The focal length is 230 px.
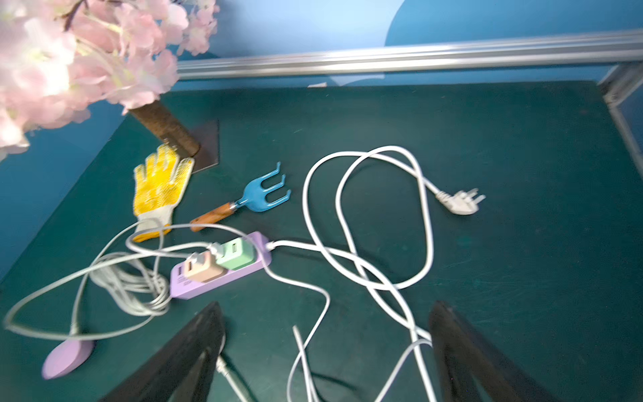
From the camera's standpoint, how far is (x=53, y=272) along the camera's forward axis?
0.47 meters

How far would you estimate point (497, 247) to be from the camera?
321 millimetres

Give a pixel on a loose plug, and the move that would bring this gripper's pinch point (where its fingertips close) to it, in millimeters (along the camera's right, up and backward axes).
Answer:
[461, 204], offset (210, 28, -245)

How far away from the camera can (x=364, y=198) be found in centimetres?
39.9

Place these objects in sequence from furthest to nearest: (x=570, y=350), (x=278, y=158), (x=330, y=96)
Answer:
1. (x=330, y=96)
2. (x=278, y=158)
3. (x=570, y=350)

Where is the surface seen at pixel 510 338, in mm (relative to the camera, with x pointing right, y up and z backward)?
(229, -172, -274)

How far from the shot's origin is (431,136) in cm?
43.0

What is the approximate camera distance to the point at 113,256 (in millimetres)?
444

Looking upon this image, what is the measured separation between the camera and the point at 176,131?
0.48m

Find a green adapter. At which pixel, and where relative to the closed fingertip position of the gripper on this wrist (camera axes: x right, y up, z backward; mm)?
(234, 254), offset (-126, -38, -229)

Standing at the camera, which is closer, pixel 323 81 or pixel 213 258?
pixel 213 258

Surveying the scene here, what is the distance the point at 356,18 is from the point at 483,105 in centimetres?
29.2

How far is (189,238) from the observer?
0.44 meters

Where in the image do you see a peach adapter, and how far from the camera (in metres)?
[202,268], 0.322 metres

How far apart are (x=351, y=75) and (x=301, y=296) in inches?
17.45

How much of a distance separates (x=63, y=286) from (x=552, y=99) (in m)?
1.00

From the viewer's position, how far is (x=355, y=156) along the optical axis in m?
0.45

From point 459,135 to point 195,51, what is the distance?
451 mm

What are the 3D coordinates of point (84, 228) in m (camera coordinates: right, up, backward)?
(-0.543, -0.087, -0.514)

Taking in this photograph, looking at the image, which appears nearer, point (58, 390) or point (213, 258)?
point (213, 258)
